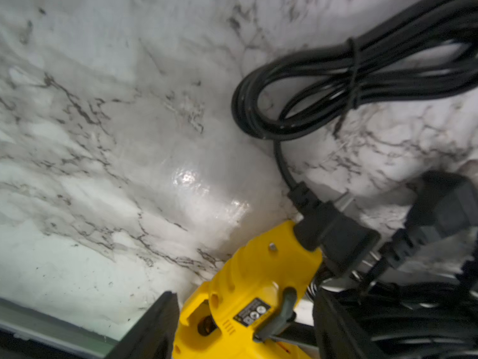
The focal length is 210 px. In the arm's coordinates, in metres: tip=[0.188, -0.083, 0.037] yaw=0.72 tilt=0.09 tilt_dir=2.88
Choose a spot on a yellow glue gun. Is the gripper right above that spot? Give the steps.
Yellow glue gun: pixel (247, 283)
Where the gripper would land: (242, 300)
Offset right in the image: about 0.002 m
Offset up in the image: about 0.008 m
Image right, in the arm's axes = (cos(yaw), sin(yaw)) = (cos(0.72), sin(0.72)) = (0.752, 0.659)
Image up, in the arm's axes = (-sin(yaw), cos(yaw)) = (-0.659, 0.752)
Move = offset right * image right + offset up * image up = 0.002 * (0.752, 0.659) + 0.008 * (-0.659, 0.752) = (-0.004, 0.007) m
New position = tip + move = (0.188, -0.083) + (-0.004, 0.007) = (0.184, -0.076) m
Distance to move = sqrt((-0.004)^2 + 0.007^2) = 0.008 m
Lined up (within 0.02 m)? 0.008 < 0.02, so yes
